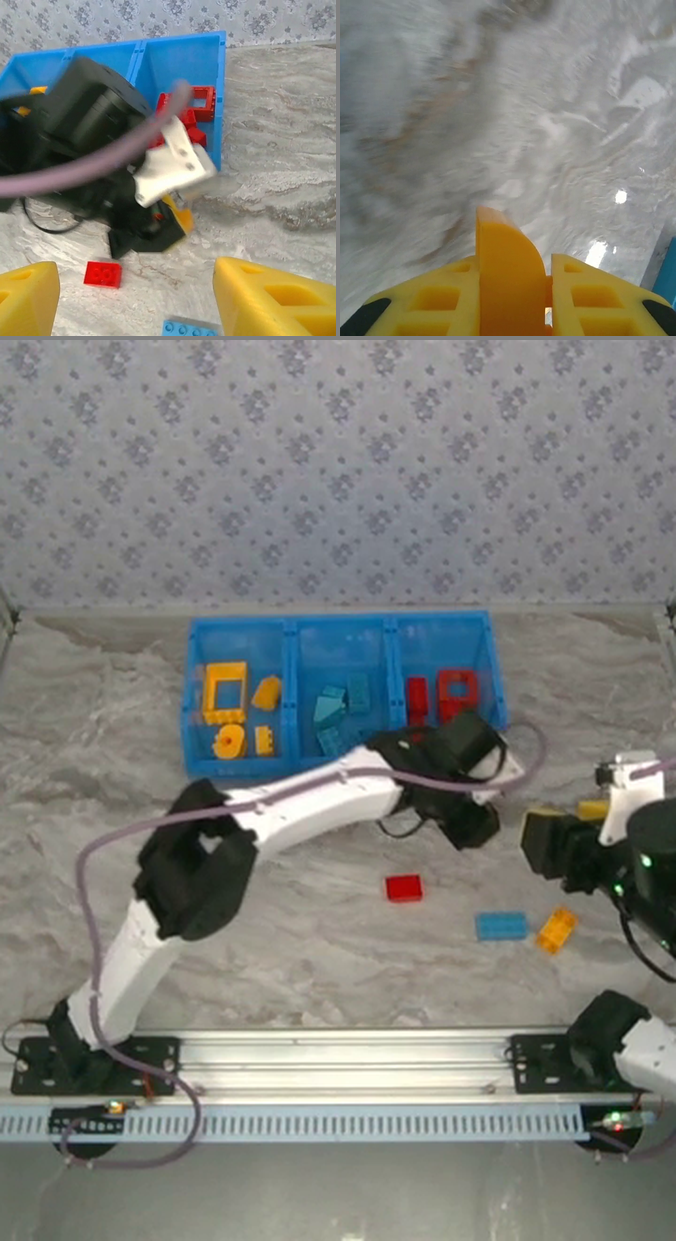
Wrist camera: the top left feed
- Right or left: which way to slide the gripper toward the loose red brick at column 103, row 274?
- Left
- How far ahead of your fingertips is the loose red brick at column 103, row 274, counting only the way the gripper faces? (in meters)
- Roughly 0.214 m
